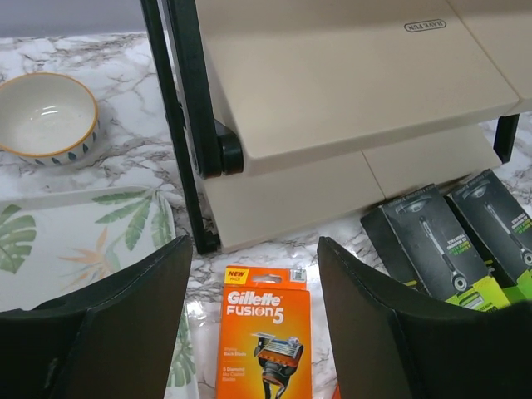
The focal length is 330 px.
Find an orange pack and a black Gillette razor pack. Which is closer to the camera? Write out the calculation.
Orange pack: at (264, 362), depth ≈ 34.0 cm
Black Gillette razor pack: at (492, 216), depth ≈ 43.4 cm
Comparison: 34.0 < 43.4
Answer: orange pack
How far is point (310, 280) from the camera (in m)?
0.41
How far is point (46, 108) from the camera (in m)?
0.40
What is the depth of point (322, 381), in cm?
36.7
